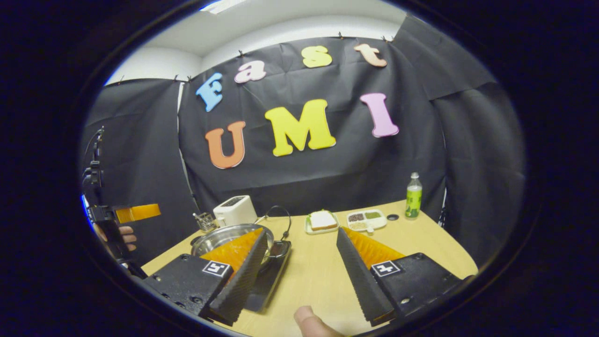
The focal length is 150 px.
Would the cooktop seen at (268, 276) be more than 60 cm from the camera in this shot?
No
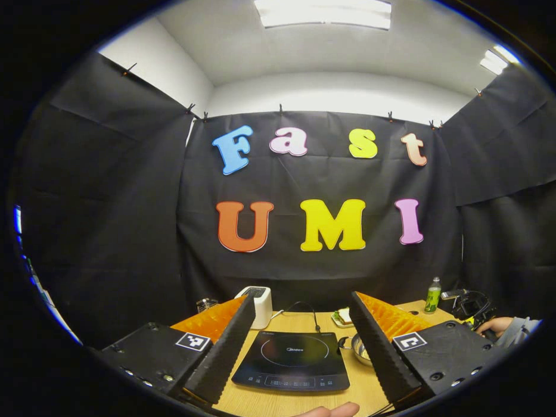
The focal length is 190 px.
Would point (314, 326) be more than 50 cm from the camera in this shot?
Yes
